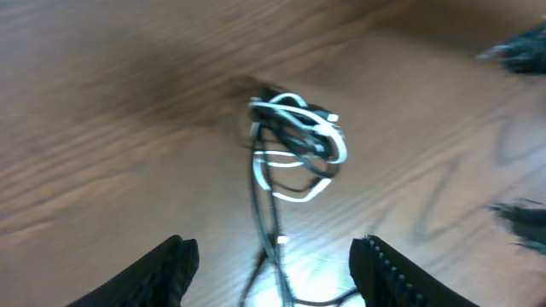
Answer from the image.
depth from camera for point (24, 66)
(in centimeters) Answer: 28.0 cm
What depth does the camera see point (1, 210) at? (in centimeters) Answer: 26.3 cm
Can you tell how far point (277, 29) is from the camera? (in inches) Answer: 12.5 in
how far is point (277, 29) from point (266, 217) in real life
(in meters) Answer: 0.211 m
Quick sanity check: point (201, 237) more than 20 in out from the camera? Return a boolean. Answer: False
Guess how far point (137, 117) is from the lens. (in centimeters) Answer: 28.8 cm
